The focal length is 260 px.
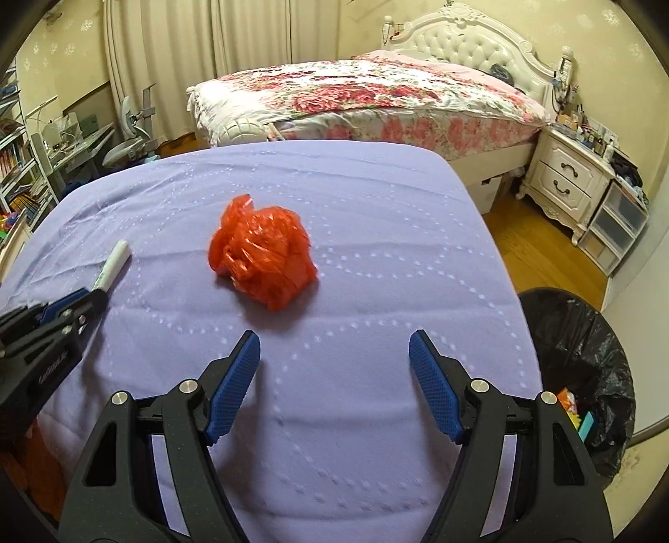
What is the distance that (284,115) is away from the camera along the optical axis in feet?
1.452

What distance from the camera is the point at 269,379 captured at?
116mm

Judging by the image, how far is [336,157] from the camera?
268mm

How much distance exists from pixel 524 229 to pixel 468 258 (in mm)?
1405

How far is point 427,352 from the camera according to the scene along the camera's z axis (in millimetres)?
95

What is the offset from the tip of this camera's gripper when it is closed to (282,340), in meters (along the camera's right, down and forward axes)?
(-0.029, 0.001, 0.002)

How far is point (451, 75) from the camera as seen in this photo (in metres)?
1.150

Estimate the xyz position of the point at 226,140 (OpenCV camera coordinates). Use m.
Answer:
(-0.180, -0.214, 0.359)

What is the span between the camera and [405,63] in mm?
1451

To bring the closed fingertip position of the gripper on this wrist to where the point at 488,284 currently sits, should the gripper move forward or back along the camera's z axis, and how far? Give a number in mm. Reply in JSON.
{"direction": "forward", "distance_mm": 20}

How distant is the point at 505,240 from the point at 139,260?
139.1 cm

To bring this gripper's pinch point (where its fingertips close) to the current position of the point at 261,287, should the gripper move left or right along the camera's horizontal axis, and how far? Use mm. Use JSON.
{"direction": "left", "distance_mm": 39}

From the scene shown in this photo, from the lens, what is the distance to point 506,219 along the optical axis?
121.0cm

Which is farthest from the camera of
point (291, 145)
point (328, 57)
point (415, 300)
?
point (328, 57)

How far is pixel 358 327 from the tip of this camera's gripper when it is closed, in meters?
0.014

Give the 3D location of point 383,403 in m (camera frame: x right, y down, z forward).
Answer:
(0.022, 0.062, 0.107)

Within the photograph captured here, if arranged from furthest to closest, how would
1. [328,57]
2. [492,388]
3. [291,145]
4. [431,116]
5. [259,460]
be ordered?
[328,57] → [431,116] → [291,145] → [259,460] → [492,388]

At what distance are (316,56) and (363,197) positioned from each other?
3.060 m

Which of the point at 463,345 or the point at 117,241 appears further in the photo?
the point at 117,241

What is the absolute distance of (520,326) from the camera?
0.127 meters

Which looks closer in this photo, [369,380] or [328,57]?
[369,380]

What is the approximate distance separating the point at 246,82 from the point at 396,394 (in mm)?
1118

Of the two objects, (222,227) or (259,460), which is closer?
(259,460)

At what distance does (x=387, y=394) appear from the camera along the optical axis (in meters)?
0.110

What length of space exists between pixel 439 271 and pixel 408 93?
0.676 m

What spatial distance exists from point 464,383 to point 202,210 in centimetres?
23.5

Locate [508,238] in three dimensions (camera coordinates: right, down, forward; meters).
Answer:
(0.895, -0.163, 1.112)
